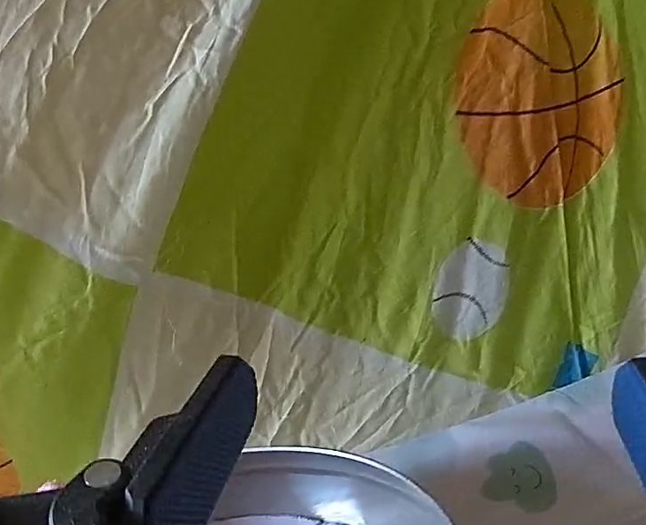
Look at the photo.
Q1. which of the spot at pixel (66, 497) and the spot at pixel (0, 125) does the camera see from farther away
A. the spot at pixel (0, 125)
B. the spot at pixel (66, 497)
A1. A

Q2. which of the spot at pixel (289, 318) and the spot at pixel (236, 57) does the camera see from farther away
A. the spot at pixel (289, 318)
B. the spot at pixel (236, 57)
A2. A

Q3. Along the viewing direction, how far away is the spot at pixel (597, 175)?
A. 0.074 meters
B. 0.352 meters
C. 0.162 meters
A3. B

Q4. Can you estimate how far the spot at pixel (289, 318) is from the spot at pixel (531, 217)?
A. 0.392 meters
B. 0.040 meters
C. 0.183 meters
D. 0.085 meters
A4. C

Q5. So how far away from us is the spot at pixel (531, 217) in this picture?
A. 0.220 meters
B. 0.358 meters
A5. B

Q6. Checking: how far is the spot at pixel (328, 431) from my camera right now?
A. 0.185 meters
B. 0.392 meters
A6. B

